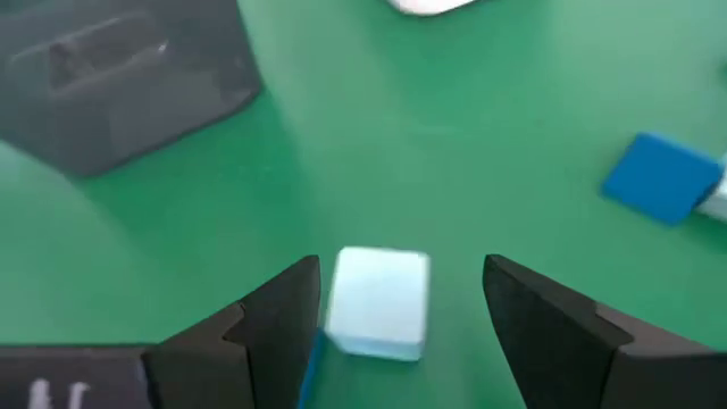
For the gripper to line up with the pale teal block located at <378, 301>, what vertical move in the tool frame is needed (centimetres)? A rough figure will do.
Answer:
down 1 cm
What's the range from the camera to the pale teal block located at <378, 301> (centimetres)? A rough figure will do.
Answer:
11 cm
